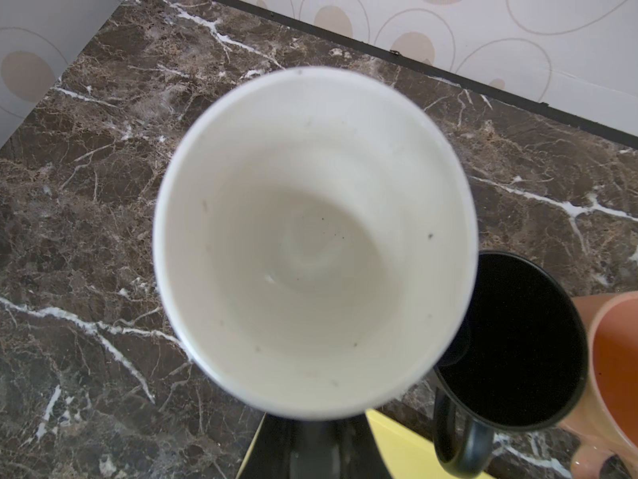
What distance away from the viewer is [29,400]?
0.237 metres

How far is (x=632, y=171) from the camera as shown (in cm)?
28.5

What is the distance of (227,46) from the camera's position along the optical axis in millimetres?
339

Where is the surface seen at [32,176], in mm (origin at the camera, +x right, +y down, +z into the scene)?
(-323, -67, 295)

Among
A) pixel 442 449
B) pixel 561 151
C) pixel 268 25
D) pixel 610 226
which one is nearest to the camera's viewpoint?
pixel 442 449

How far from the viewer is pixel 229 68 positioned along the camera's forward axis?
33.0 cm

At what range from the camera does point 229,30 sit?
34.6 cm

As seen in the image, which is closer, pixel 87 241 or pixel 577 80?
pixel 87 241

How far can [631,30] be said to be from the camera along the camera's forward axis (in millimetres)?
253

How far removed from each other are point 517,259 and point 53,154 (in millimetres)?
459

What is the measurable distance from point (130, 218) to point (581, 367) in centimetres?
37.6

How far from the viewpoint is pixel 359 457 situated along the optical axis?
0.061 meters

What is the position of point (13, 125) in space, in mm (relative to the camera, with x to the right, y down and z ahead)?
(-416, -145, 356)

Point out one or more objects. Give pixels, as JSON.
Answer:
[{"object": "mug", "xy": [314, 241]}]

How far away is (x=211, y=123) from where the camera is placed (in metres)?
0.067

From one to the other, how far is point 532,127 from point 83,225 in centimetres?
50.0

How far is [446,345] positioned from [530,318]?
15.9 centimetres

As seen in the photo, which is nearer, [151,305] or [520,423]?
[520,423]
